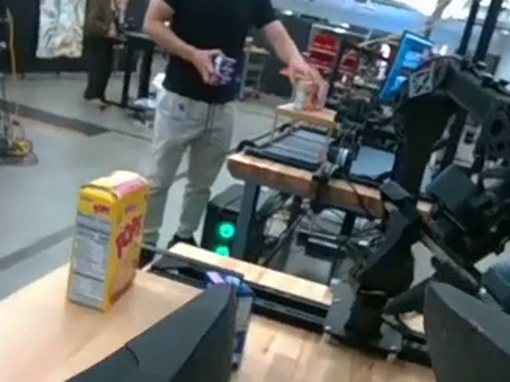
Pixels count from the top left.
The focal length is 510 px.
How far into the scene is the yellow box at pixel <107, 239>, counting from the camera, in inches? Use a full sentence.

The yellow box at pixel <107, 239> has a depth from the camera of 18.8 inches.

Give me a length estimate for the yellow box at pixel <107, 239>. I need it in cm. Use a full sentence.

The true length of the yellow box at pixel <107, 239>, not its pixel size, is 13.5 centimeters.

